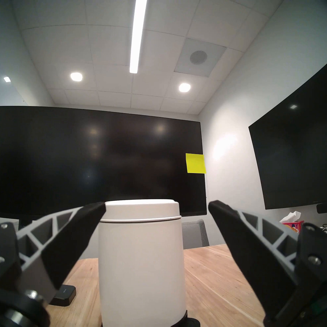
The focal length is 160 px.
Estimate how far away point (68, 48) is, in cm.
191.4
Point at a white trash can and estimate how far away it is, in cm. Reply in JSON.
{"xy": [140, 262], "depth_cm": 24.0}
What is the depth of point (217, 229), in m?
2.62
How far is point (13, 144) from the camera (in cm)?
43.1
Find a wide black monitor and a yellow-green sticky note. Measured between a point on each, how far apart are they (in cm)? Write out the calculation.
Wide black monitor: pixel (85, 163), depth ≈ 48.4 cm
Yellow-green sticky note: pixel (196, 163), depth ≈ 58.9 cm
Gap across the image ≈ 36.6 cm
Depth gap = 58.9 − 48.4 = 10.5 cm
Distance = √(gap across the image² + depth gap²) = √(36.6² + 10.5²) = 38.1 cm
